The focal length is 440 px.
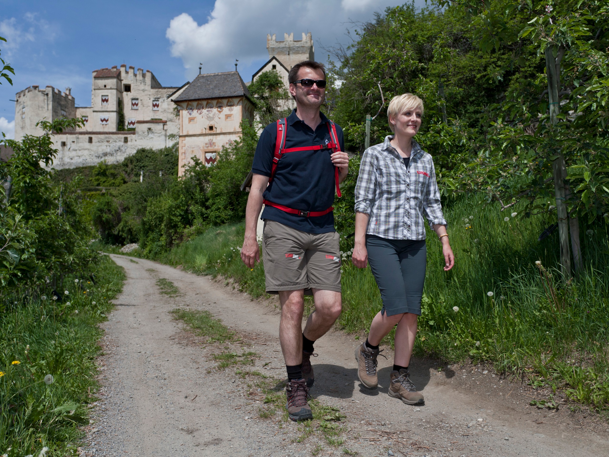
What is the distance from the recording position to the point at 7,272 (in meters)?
4.53

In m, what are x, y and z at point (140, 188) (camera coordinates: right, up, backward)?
(-13.29, 3.23, -36.00)

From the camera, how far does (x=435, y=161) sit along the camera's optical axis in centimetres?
790

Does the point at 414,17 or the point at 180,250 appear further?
the point at 180,250

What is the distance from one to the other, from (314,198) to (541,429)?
6.68 ft

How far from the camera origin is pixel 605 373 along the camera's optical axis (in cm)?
277

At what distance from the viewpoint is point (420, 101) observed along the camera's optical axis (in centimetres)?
333

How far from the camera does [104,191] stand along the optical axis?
5366 cm

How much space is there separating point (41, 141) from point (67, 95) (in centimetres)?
7739

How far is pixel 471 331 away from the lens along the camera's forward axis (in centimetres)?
376

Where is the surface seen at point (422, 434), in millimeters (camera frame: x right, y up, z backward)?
(718, -1247, -2689)

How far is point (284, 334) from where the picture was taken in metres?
3.10

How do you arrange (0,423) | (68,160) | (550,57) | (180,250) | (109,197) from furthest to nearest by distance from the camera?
(68,160), (109,197), (180,250), (550,57), (0,423)

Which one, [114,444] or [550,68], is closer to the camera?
[114,444]

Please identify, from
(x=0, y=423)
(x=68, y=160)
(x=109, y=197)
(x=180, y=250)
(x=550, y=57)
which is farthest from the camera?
(x=68, y=160)

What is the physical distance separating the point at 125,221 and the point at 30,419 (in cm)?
3916

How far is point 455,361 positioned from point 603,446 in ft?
4.47

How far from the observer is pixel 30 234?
4.73 meters

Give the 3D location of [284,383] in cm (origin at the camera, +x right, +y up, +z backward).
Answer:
(-17, -127, -364)

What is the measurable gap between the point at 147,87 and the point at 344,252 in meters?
71.8

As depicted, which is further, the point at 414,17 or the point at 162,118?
the point at 162,118

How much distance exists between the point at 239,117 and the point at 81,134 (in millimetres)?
37888

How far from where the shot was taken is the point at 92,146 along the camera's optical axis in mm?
62344
